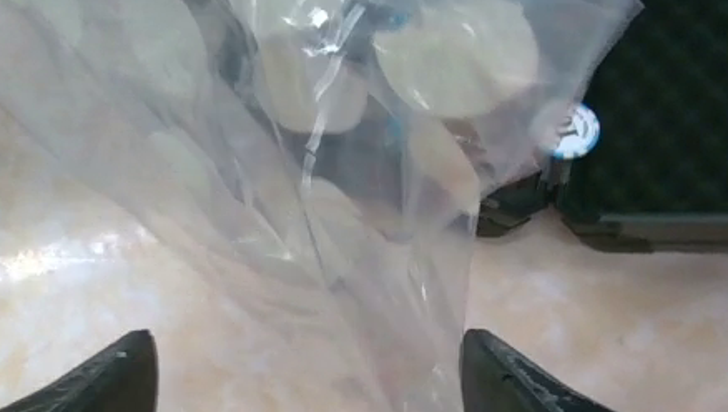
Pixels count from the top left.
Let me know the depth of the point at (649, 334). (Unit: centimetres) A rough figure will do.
45 centimetres
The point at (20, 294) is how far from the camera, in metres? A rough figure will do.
0.40 metres
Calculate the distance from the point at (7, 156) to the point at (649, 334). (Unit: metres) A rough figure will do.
0.41 metres
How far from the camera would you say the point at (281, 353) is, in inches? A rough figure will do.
16 inches
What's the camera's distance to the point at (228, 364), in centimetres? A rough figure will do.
41 centimetres
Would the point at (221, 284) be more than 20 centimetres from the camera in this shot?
yes
